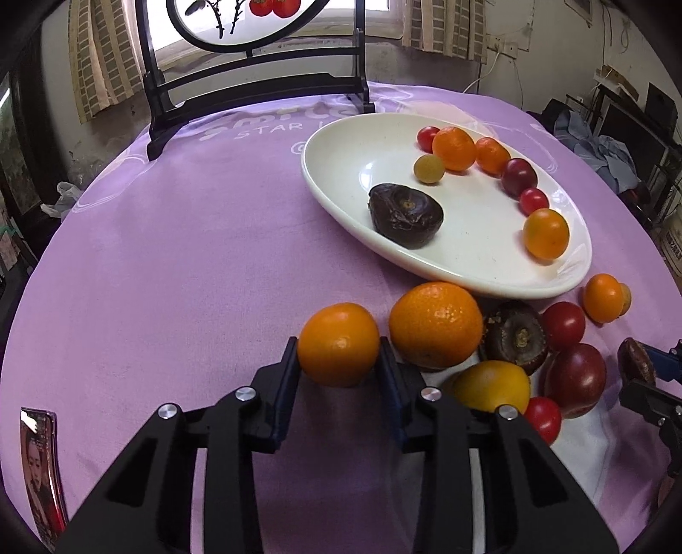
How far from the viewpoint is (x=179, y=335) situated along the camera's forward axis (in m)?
0.131

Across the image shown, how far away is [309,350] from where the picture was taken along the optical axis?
100 mm

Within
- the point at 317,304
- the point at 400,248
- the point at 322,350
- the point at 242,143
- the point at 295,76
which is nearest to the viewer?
the point at 322,350

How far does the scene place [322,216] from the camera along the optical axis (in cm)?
18.7

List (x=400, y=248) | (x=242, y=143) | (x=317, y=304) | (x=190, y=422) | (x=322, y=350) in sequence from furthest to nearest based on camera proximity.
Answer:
(x=242, y=143), (x=317, y=304), (x=400, y=248), (x=322, y=350), (x=190, y=422)

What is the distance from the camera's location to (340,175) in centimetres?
20.3

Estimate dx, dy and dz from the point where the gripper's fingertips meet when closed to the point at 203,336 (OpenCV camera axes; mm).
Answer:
(-75, -3, 1)

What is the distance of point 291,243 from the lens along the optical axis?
0.172 m

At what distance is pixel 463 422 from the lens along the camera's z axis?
0.202ft

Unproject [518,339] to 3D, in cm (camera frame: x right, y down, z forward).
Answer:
(9.3, 3.0, 10.9)

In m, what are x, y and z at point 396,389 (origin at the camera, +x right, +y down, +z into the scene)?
(0.020, 0.037, 0.082)

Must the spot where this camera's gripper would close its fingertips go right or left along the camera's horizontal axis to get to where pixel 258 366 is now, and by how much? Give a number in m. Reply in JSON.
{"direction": "left", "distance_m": 0.039}

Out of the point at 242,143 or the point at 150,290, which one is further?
the point at 242,143

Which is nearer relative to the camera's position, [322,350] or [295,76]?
[322,350]

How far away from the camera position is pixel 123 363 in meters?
0.117

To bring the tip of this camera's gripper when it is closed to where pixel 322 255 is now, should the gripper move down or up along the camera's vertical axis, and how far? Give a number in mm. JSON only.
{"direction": "up", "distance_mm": 50}

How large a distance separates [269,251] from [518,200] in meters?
0.231

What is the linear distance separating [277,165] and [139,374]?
0.214m

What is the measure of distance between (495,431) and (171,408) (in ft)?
0.332

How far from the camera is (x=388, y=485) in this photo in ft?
0.289

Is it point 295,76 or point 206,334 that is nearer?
point 206,334

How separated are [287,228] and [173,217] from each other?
0.111 m

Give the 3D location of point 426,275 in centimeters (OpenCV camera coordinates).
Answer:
(4.1, -0.2, 11.6)

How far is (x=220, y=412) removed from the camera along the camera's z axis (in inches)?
2.63

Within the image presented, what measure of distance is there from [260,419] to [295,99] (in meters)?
0.478

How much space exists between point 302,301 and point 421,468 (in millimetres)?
107

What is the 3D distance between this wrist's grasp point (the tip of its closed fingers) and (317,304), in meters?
0.028
